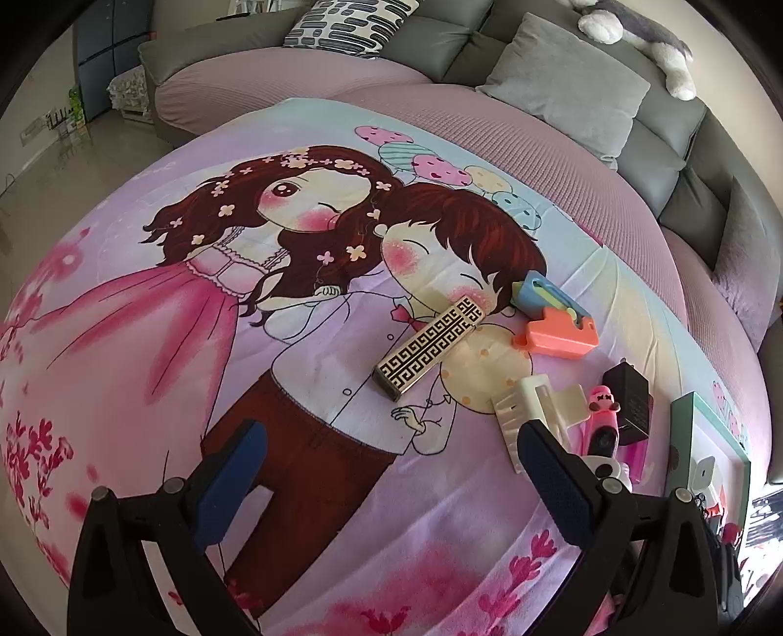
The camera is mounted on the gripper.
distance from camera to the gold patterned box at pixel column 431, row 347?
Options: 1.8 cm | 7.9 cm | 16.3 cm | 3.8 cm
16.3 cm
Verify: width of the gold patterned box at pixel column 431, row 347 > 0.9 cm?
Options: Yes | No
Yes
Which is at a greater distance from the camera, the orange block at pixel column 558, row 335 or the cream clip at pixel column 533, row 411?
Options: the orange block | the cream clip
the orange block
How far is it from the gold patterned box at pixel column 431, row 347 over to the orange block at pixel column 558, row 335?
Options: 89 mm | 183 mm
89 mm
